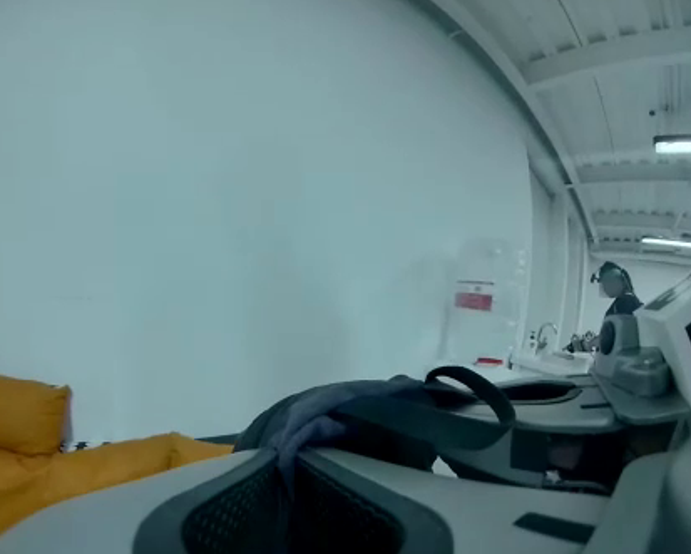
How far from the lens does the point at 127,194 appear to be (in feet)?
1.499

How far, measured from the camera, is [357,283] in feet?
2.665

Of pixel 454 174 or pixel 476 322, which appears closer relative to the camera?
pixel 476 322

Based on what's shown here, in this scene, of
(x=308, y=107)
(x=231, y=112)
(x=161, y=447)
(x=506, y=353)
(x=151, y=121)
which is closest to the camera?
(x=161, y=447)

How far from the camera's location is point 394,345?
899mm

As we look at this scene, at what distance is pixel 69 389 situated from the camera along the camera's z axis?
0.326m

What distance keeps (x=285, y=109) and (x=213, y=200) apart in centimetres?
36.2

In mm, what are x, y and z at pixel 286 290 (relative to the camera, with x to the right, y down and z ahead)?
(-157, 34, 678)

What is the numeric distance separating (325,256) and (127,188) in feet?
1.811

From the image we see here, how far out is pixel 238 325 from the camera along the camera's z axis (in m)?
0.596

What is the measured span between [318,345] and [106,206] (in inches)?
26.64

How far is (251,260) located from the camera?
626mm

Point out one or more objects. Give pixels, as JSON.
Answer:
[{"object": "dark blue strap", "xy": [307, 425]}]

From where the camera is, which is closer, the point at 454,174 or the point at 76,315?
the point at 76,315

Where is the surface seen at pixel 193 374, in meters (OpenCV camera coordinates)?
(-0.373, 0.235, 0.517)

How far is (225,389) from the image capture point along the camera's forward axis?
56.0 centimetres

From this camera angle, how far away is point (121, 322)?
16.90 inches

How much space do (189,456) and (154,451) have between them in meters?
0.086
